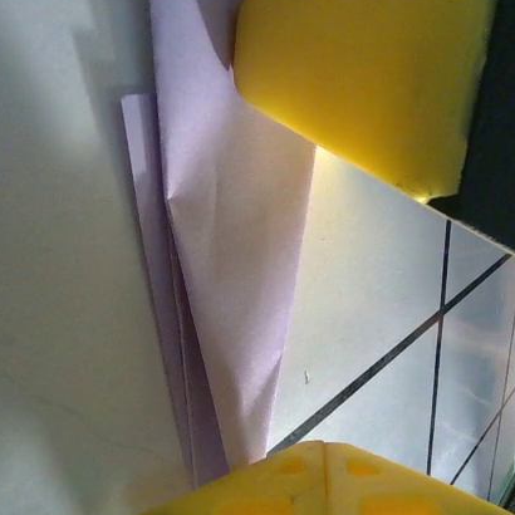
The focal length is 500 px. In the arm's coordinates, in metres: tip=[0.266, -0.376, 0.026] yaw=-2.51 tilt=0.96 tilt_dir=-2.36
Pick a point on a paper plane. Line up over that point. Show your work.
Paper plane: pixel (233, 234)
Where the gripper would land: (259, 439)
Offset right in the picture ≈ -0.003 m
Offset up in the picture ≈ 0.043 m
Picture right, in the arm's axes = (cos(yaw), sin(yaw)) = (cos(-2.51), sin(-2.51)) = (-0.807, -0.590)
Picture up, in the arm's axes = (-sin(yaw), cos(yaw)) = (0.590, -0.807)
Move = offset right × picture right + offset up × picture up = -0.003 × (-0.807, -0.590) + 0.043 × (0.590, -0.807) = (0.028, -0.033) m
Goal = tip + move = (0.266, -0.376) + (0.028, -0.033) = (0.294, -0.409) m
Distance to move = √(0.028² + (-0.033)²) = 0.043 m
Already lined up (within 0.02 m)? 0.043 ≥ 0.02, so no
